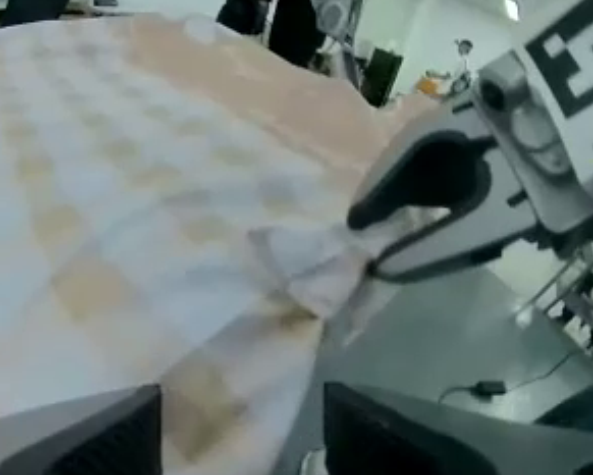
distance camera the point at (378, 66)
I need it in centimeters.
475.9 cm
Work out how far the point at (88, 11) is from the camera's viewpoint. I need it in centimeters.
143.6 cm
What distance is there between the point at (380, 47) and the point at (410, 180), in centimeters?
561.8 cm
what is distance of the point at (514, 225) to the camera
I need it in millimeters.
141 mm
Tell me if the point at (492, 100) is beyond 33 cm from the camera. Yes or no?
no
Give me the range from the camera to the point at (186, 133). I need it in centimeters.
26.4 cm
